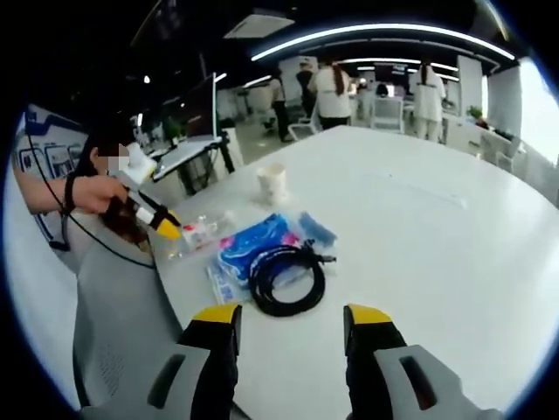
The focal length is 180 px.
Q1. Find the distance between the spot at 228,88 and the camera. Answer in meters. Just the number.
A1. 3.842

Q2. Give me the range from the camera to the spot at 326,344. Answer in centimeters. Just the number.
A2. 18.2

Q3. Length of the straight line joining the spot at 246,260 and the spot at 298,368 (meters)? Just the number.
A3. 0.176

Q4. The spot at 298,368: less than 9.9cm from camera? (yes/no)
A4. no

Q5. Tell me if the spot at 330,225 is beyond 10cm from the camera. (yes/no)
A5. yes

